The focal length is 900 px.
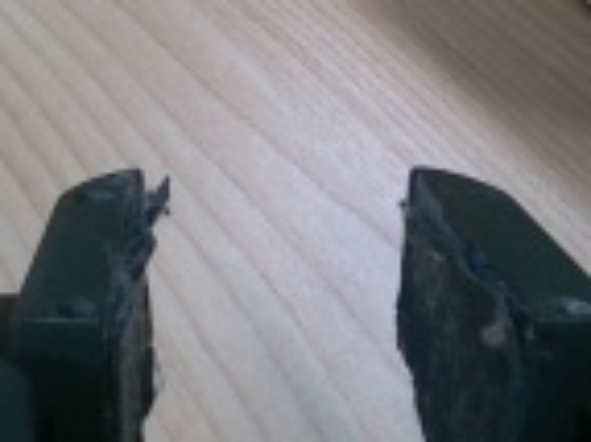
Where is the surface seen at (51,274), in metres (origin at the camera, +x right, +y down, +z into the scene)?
(-0.022, 0.005, 0.079)

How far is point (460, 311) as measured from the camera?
0.088 meters

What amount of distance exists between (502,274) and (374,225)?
0.087 meters

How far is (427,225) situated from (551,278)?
19mm

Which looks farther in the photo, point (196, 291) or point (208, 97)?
point (208, 97)

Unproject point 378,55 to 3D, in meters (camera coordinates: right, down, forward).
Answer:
(0.017, -0.034, 0.188)

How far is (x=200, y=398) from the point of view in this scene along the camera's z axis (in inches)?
6.12

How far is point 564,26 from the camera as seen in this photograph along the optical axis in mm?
187

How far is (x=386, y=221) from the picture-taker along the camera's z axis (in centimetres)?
16.9

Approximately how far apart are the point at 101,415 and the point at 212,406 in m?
0.082

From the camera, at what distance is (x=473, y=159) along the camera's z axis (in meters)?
0.174

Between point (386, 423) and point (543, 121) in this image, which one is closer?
point (386, 423)

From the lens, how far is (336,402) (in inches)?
6.01

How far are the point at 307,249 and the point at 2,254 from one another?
0.061 metres

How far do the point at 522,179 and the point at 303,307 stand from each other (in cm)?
4.7

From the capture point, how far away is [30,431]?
2.55 inches

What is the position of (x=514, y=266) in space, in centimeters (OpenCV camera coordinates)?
(1.9, 0.4, 8.3)

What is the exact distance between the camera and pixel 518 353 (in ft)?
0.253

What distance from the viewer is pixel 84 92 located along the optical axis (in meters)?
0.194
